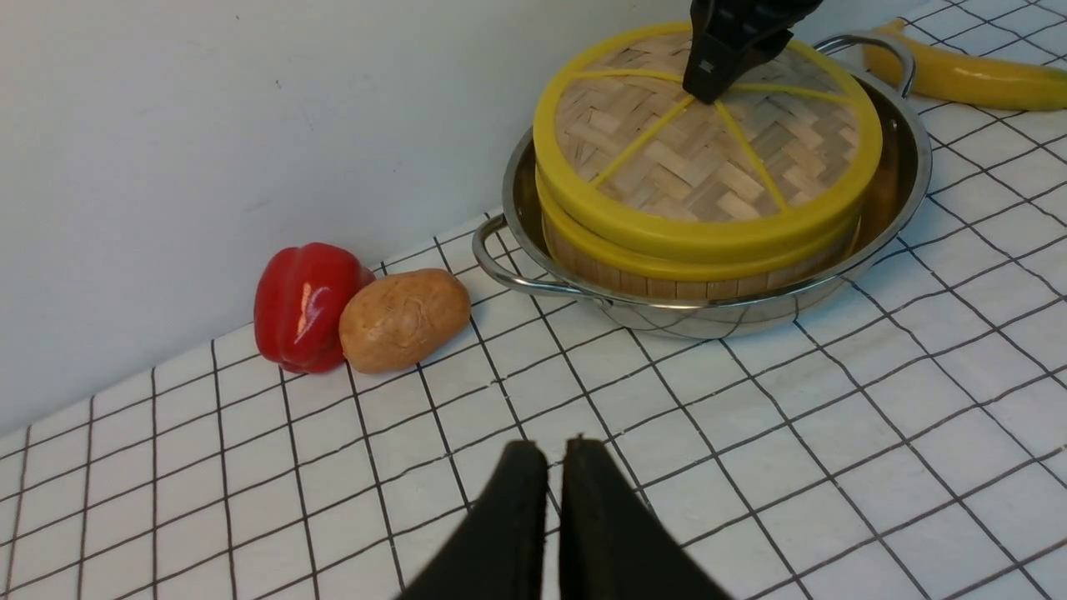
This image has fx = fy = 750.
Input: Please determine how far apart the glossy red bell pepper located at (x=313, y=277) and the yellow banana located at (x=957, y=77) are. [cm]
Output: approximately 50.8 centimeters
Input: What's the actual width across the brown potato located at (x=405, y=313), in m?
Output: approximately 0.061 meters
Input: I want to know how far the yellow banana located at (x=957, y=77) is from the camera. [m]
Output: approximately 0.586 meters
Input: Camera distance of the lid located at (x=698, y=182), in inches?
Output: approximately 17.7 inches
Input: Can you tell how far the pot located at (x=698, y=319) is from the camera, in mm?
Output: approximately 447 millimeters
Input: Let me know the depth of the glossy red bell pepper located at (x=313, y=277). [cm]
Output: approximately 50.4 centimeters
